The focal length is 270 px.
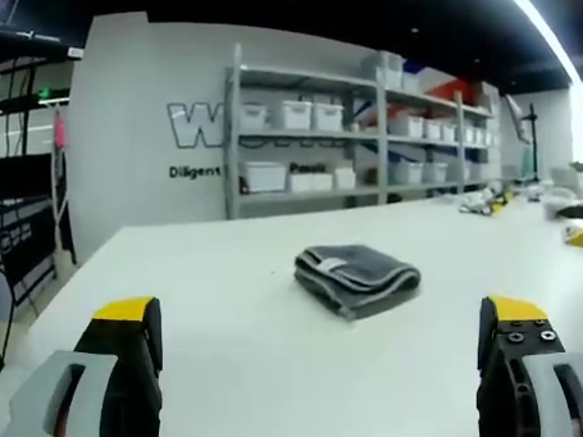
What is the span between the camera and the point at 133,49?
2.037m

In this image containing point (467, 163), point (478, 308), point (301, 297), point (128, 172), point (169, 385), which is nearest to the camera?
point (169, 385)

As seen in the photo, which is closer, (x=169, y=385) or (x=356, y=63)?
(x=169, y=385)

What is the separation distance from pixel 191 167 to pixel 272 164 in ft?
2.727

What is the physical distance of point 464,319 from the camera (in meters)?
0.333

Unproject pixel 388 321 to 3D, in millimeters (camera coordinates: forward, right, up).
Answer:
(375, 143, -160)

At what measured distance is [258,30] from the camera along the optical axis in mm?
2525

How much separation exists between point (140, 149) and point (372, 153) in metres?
2.741

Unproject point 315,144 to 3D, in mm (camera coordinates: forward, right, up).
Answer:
(3051, 276, 855)

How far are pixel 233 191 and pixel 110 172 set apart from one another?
1297 millimetres

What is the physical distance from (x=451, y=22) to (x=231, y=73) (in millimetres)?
2743

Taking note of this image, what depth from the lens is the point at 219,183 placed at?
271.2 cm

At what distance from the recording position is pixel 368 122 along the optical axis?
321.3 cm

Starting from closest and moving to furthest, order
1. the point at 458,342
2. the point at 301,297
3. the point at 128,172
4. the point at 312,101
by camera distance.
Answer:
the point at 458,342
the point at 301,297
the point at 128,172
the point at 312,101

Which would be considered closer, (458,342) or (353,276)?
(458,342)

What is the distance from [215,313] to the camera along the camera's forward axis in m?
0.417

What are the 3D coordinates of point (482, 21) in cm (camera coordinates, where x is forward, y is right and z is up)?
(204.9, 233.1, 236.9)

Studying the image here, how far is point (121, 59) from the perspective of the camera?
200.0 cm

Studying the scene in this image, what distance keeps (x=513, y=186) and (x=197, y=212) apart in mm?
2776

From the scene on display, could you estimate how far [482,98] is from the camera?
3.663 metres

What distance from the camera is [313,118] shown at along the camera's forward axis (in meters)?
2.333

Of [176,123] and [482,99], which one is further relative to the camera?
[482,99]

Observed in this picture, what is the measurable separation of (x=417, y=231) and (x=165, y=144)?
241.4 cm
